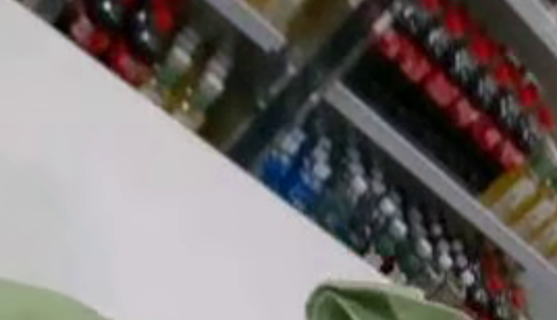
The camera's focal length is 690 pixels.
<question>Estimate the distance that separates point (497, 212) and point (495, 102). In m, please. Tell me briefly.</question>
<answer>I'd say 0.24 meters.</answer>
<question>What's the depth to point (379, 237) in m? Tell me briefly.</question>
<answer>Point (379, 237) sits about 1.42 meters away.</answer>
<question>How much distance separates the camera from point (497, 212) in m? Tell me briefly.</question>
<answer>I'd estimate 1.41 meters.</answer>
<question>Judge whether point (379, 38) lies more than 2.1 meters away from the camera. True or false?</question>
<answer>false</answer>
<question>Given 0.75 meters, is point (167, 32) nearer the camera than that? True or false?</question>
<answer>false</answer>
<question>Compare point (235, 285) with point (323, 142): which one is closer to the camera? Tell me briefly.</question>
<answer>That would be point (235, 285).</answer>
